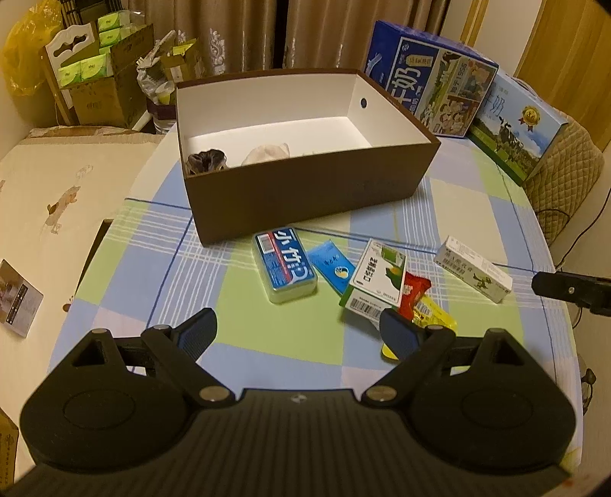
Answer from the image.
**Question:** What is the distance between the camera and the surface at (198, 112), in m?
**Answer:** 0.430 m

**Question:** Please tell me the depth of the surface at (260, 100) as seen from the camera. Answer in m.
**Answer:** 0.457 m

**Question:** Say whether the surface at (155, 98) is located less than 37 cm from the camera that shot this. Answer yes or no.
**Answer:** no

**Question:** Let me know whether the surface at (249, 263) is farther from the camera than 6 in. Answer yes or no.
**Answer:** yes

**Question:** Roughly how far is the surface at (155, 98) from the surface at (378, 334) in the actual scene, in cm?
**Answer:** 111.9 cm

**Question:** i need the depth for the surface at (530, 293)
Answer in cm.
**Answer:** 35.9 cm

